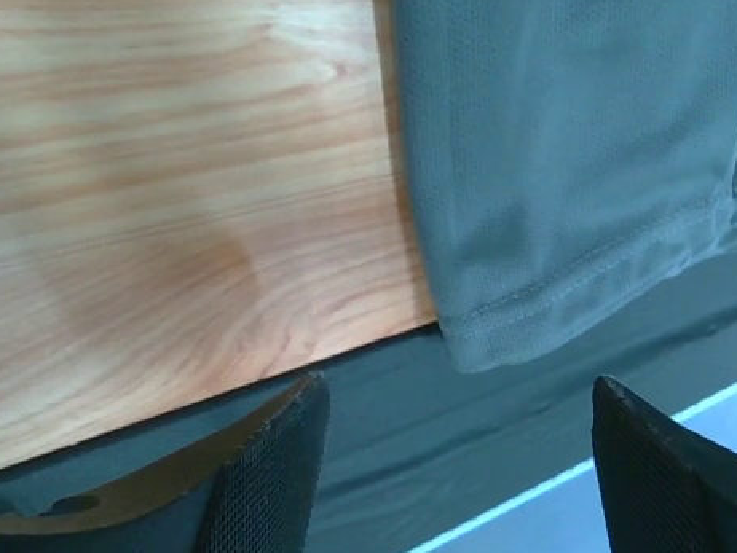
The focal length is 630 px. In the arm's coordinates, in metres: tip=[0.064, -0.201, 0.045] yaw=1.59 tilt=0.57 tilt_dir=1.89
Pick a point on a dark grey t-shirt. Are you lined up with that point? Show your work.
Dark grey t-shirt: at (640, 98)
Spot straight below the gripper: (384, 299)
Offset right in the image ≈ 0.077 m
Offset up in the image ≈ 0.046 m
Image right, in the arm's axes = (cos(yaw), sin(yaw)) = (cos(1.59), sin(1.59)) = (-0.019, 1.000)
Image up, in the arm's axes = (-sin(yaw), cos(yaw)) = (-1.000, -0.019)
Move = offset right × image right + offset up × image up = 0.077 × (-0.019, 1.000) + 0.046 × (-1.000, -0.019) = (-0.047, 0.076) m
New position = tip + move = (0.064, -0.201) + (-0.047, 0.076) = (0.017, -0.125) m
Distance to move = √((-0.047)² + 0.076²) = 0.089 m
Lined up (within 0.02 m)? 0.089 ≥ 0.02, so no
